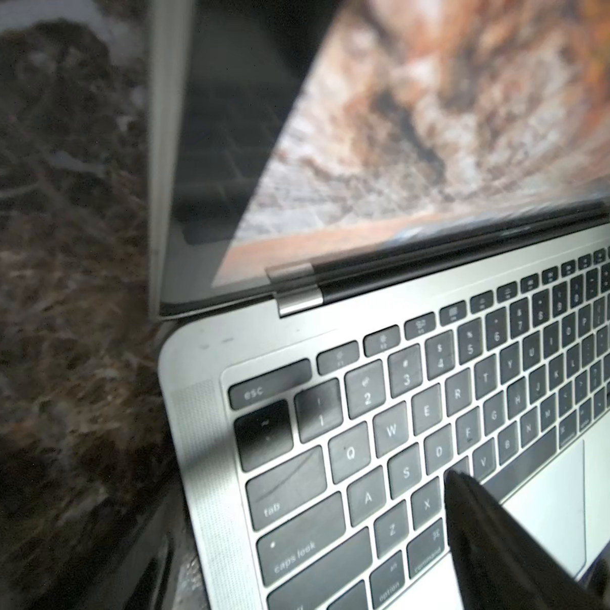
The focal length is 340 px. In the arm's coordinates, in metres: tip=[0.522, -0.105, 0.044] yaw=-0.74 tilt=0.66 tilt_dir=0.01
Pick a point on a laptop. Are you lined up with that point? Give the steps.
Laptop: at (406, 333)
Where the gripper would land, going straight down: (293, 465)
Offset right in the image ≈ 0.049 m
Offset up in the image ≈ 0.035 m
Image right, in the arm's axes = (cos(yaw), sin(yaw)) = (cos(-0.74), sin(-0.74)) = (0.738, -0.674)
Image up, in the arm's axes = (-sin(yaw), cos(yaw)) = (0.674, 0.738)
Move = offset right × image right + offset up × image up = 0.049 × (0.738, -0.674) + 0.035 × (0.674, 0.738) = (0.060, -0.007) m
Target = tip + move = (0.522, -0.105) + (0.060, -0.007) = (0.582, -0.112) m
Length of the move = √(0.060² + (-0.007)²) = 0.060 m
Lined up (within 0.02 m)? 0.060 ≥ 0.02, so no
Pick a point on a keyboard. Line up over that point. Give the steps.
Keyboard: at (471, 388)
Where the gripper would land, going straight down: (293, 465)
Offset right in the image ≈ 0.090 m
Offset up in the image ≈ 0.009 m
Image right, in the arm's axes = (cos(yaw), sin(yaw)) = (cos(-0.74), sin(-0.74)) = (0.738, -0.674)
Image up, in the arm's axes = (-sin(yaw), cos(yaw)) = (0.674, 0.738)
Move = offset right × image right + offset up × image up = 0.090 × (0.738, -0.674) + 0.009 × (0.674, 0.738) = (0.072, -0.054) m
Target = tip + move = (0.522, -0.105) + (0.072, -0.054) = (0.594, -0.159) m
Length of the move = √(0.072² + (-0.054)²) = 0.090 m
Lined up to begin with (within 0.02 m)? 0.090 ≥ 0.02, so no
